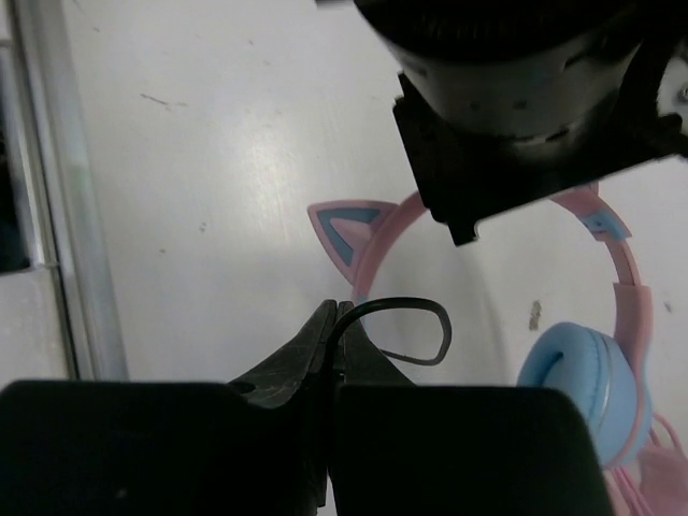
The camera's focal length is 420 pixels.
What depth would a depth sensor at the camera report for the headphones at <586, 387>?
21.8 cm
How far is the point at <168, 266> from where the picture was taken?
36.8 cm
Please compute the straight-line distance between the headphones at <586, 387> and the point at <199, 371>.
29.3 cm
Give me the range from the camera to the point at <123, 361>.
35.2 cm
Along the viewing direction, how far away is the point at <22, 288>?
33.7 cm
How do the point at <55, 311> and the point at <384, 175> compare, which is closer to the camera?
the point at <55, 311>
